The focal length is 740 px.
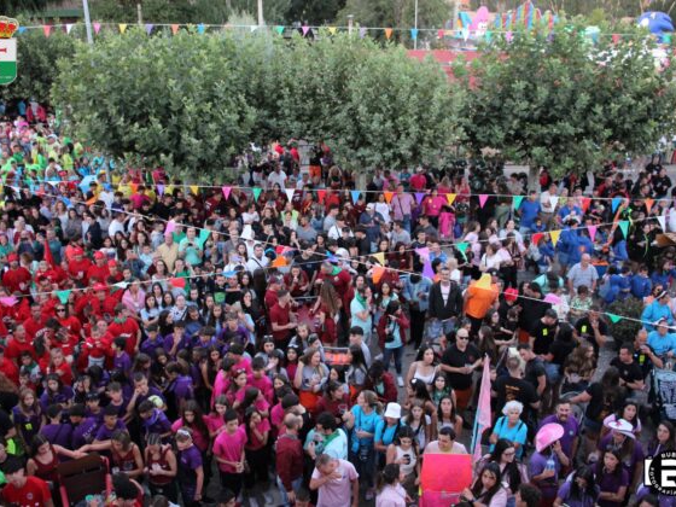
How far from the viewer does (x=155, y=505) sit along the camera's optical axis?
18.9ft

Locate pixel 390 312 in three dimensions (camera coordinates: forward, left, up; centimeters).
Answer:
(901, -64, -71)

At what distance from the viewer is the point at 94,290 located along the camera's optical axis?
9.94 metres

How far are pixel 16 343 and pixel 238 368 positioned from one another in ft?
9.13

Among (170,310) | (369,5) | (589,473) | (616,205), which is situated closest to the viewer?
(589,473)

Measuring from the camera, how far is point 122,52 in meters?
14.2

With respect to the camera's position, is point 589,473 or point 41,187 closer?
point 589,473

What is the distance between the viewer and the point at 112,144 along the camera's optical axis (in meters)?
14.2

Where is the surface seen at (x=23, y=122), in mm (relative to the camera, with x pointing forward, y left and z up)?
(22173, 9384, 3909)

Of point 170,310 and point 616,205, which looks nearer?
point 170,310

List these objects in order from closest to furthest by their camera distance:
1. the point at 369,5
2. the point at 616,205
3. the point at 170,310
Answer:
the point at 170,310, the point at 616,205, the point at 369,5

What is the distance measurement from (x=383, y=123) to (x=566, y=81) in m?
3.69

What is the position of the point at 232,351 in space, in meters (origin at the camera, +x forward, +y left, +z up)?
(7.87, 1.12, -1.04)

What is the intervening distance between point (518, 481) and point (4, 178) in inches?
511

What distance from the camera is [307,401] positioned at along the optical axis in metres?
7.73

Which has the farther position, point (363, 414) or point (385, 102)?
point (385, 102)

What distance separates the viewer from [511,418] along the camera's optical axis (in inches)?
270

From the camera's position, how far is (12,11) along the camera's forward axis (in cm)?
3567

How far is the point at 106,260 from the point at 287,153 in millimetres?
7856

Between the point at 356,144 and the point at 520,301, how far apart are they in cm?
635

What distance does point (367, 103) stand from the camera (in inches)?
561

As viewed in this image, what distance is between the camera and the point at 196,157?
543 inches

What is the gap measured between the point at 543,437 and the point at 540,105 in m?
9.64
